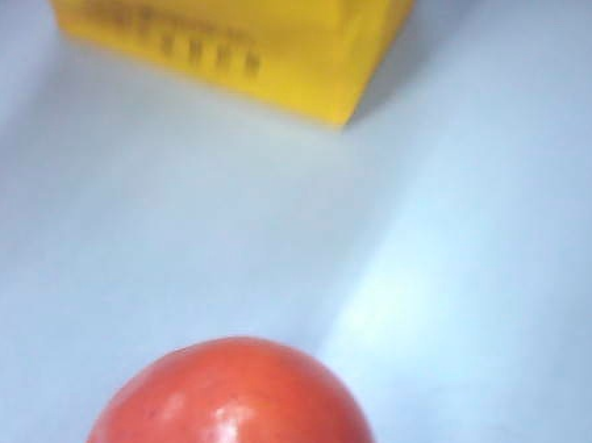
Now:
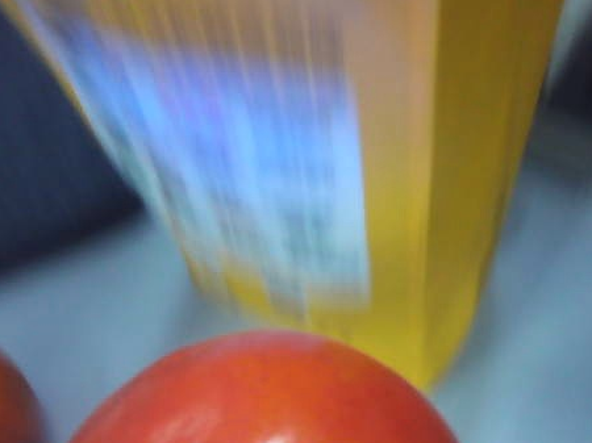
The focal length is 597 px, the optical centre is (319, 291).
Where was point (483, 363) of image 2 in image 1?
[407, 90]
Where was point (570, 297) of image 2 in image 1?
[498, 20]
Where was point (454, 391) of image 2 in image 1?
[376, 119]
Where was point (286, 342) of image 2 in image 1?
moved
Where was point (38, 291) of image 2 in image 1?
out of view
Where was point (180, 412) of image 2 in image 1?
moved
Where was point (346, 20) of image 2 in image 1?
out of view
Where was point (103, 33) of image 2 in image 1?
out of view
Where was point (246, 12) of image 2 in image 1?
out of view
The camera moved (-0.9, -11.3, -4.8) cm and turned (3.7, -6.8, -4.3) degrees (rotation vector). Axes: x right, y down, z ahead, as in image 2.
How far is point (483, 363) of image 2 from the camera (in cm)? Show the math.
Same point in image 1: (407, 90)
Lens distortion: small
With the camera's turn undone = (407, 90) rotated by (-3.7, 6.8, 4.3) degrees = (492, 137)
Shift in y = 137 - 363 = -226 px
Pixels from centre = 137 - 291 = -154 px
Depth = (focal length * move down - pixels from centre * move ahead) / shift = (597 * (-11.3) - (-154) * (-4.8)) / (-226) = (-6746.1 - 739.2) / (-226) = -7485.3 / (-226) = 33.1 cm
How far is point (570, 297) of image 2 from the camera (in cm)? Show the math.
Same point in image 1: (498, 20)
Lens distortion: small
With the camera's turn undone = (498, 20) rotated by (-3.7, 6.8, 4.3) degrees = (592, 71)
Shift in y = 71 - 297 = -226 px
Pixels from centre = 71 - 291 = -220 px
Depth = (focal length * move down - pixels from centre * move ahead) / shift = (597 * (-11.3) - (-220) * (-4.8)) / (-226) = (-6746.1 - 1056) / (-226) = -7802.1 / (-226) = 34.5 cm
